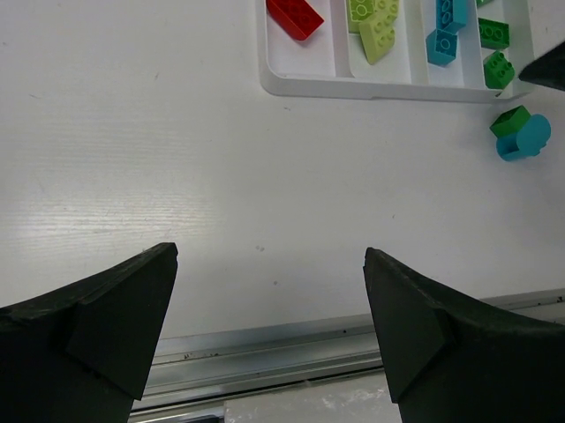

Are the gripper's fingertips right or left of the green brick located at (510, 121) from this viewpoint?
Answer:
left
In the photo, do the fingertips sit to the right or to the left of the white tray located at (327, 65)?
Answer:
left
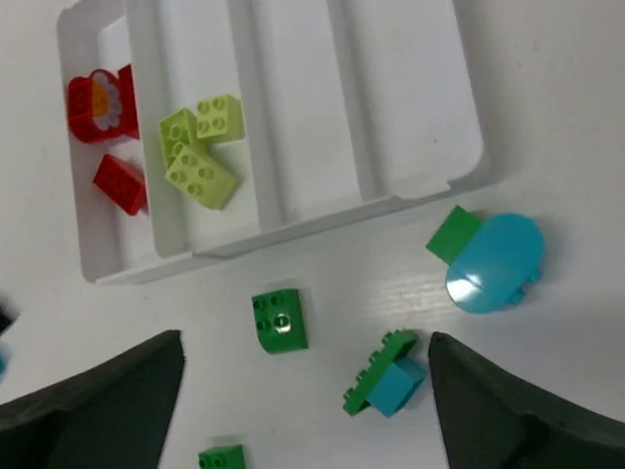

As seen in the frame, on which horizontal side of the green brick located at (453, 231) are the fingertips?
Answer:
left
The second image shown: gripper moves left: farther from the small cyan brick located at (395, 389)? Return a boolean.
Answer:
True
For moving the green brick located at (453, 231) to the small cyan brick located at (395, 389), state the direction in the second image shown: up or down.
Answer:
down
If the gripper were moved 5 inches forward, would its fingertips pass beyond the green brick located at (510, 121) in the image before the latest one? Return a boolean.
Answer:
False
